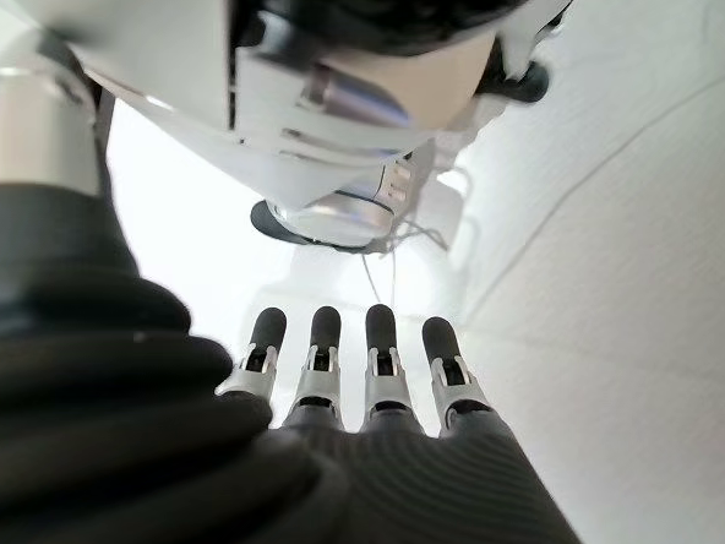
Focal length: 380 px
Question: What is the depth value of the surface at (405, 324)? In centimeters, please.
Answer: I'd say 59.2 centimeters.

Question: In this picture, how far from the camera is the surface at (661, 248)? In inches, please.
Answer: It's about 23.3 inches away.

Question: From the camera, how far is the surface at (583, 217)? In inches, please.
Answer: That's 23.1 inches.

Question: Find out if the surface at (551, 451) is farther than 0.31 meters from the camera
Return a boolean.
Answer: true

